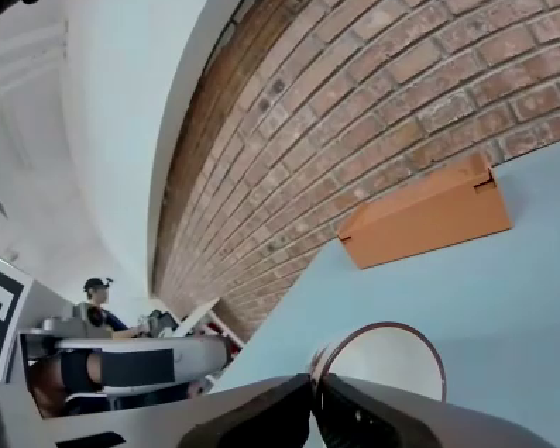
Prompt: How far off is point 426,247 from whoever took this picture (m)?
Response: 0.247m

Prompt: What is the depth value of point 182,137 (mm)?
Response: 861mm

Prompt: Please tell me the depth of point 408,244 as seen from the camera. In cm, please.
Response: 26.4cm

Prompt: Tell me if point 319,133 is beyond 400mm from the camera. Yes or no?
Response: Yes

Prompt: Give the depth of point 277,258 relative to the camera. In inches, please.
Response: 34.8in

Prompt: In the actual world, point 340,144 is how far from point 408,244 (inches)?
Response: 13.2in

